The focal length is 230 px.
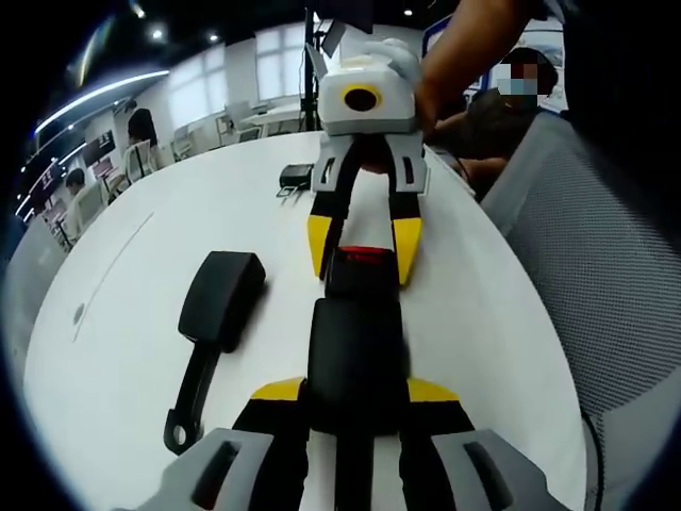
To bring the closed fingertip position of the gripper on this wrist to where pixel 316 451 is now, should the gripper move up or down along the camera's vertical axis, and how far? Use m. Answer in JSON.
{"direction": "down", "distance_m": 0.040}

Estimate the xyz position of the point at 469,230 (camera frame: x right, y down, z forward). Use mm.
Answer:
(135, -46, 225)

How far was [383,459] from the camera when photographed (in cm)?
8.9

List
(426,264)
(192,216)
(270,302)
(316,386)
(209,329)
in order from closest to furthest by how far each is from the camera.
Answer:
(316,386)
(209,329)
(270,302)
(426,264)
(192,216)

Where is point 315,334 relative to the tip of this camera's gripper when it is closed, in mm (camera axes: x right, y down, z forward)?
(-21, -27, -7)

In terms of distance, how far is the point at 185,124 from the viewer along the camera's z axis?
293.9 cm

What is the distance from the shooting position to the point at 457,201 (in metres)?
0.271

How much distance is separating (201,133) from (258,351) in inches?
198.72

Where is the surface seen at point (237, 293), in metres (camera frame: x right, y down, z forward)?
(-0.075, 0.015, 0.138)

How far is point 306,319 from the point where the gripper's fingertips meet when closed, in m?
0.056

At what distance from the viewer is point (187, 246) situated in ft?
0.710

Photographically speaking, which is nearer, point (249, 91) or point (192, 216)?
point (192, 216)

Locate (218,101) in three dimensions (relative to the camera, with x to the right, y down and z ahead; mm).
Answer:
(-2529, -3277, 2855)

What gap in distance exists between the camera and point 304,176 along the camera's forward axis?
0.274 metres

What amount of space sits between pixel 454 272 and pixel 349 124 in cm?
15.6

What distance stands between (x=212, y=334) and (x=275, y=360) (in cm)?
4.4

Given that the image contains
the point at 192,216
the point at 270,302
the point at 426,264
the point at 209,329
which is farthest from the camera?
the point at 192,216

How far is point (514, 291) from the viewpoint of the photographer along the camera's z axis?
165 millimetres

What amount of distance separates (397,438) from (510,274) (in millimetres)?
178

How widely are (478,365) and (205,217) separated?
13.50 inches

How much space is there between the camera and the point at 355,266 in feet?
0.495

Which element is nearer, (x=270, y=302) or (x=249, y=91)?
(x=270, y=302)

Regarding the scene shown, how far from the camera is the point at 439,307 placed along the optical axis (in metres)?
0.158

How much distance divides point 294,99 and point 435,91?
425.2 cm

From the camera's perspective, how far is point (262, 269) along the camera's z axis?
167mm

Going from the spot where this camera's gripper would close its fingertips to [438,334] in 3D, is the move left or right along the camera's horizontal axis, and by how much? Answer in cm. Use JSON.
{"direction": "right", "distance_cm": 5.8}

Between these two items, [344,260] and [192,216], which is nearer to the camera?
[344,260]
